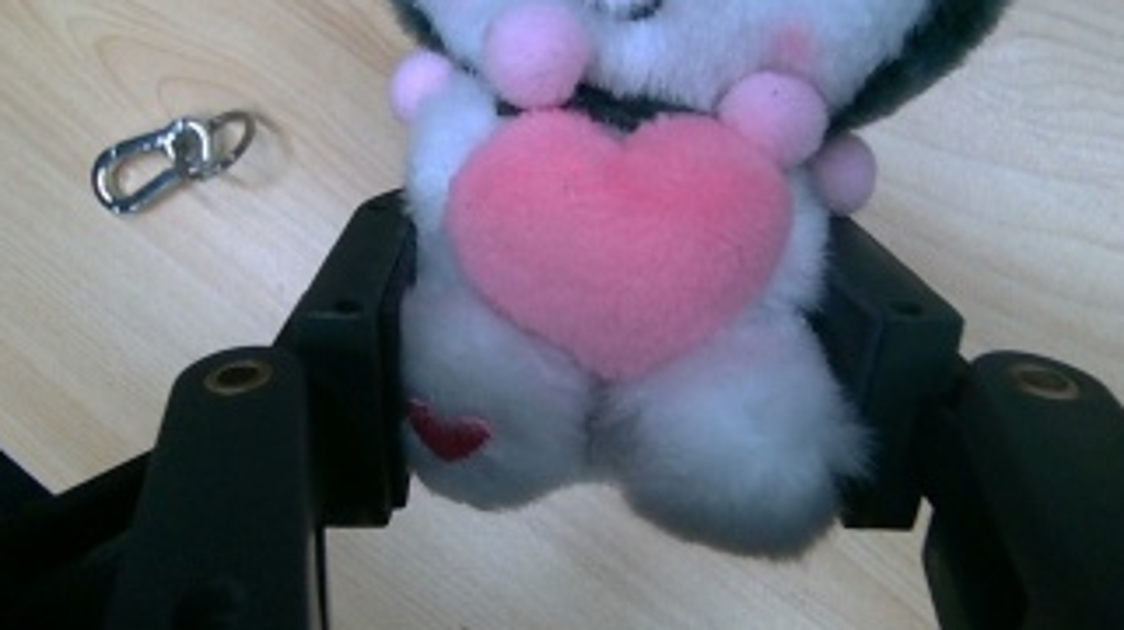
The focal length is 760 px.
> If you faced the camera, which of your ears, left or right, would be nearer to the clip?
Right.
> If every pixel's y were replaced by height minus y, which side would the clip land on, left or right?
Left.
